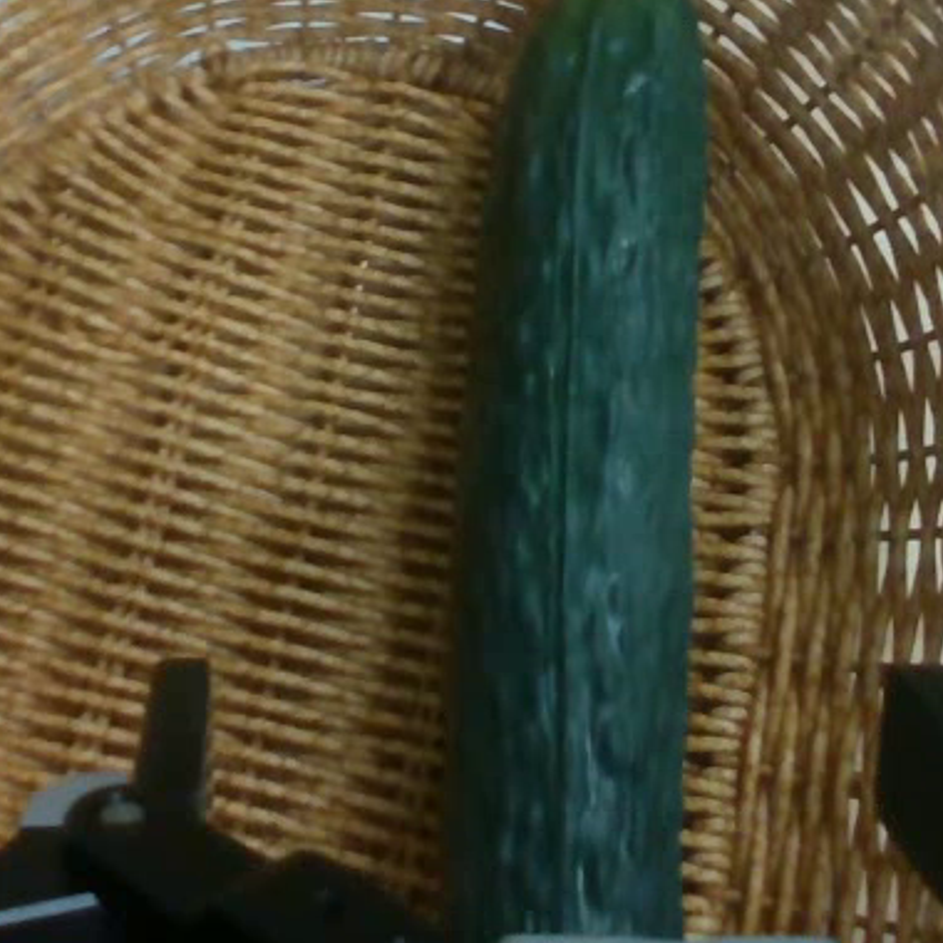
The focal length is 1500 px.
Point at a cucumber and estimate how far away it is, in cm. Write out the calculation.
Pixel: (586, 385)
Endpoints: (473, 442), (694, 450)
Span in the image = sqrt((694 - 473)^2 + (450 - 442)^2) = 221 px
Real span: about 3.6 cm
Distance = focal length * real span / span in the image = 1500 * 3.6 / 221 = 24.4 cm
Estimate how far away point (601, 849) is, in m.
0.221
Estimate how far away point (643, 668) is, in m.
0.231
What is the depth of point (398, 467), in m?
0.284
